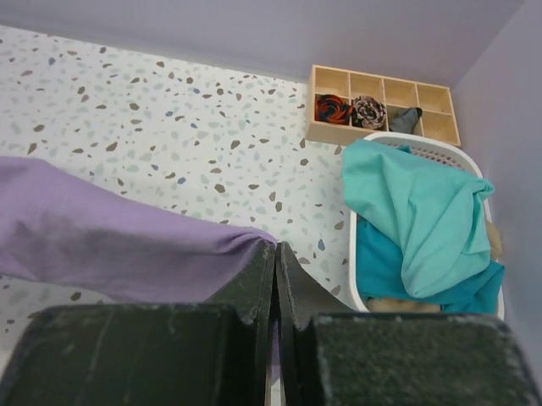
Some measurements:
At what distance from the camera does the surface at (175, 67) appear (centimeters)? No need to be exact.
72 centimeters
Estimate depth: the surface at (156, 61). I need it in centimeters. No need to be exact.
72 centimeters
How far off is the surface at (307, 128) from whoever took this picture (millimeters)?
661 millimeters
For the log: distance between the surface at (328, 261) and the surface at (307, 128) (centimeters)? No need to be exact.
26 centimeters
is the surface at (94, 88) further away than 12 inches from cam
yes
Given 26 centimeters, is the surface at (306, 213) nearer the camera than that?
no
